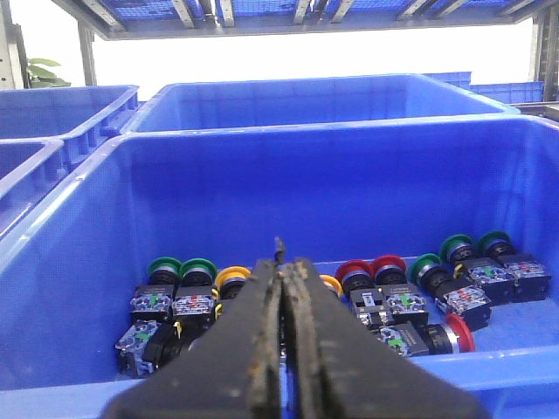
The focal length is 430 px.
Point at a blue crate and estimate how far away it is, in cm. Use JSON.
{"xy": [311, 100], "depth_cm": 73.7}
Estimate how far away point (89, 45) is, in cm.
183.1
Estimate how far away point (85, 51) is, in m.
1.823
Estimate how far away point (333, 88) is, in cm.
73.2
